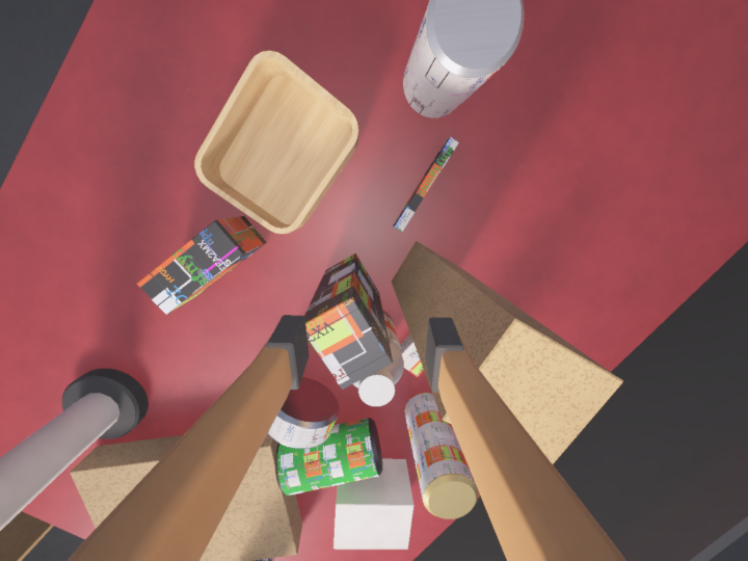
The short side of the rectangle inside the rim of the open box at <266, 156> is 3.9 inches.
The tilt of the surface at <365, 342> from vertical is 90 degrees.
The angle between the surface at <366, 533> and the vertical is 90 degrees.
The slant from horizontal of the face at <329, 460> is 32 degrees.
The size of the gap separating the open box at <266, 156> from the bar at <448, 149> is 3.0 inches.
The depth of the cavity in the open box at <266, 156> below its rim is 1.6 inches.
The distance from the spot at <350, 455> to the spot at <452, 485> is 4.9 inches.
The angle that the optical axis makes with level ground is 75 degrees.
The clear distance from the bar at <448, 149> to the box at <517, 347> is 0.9 inches.
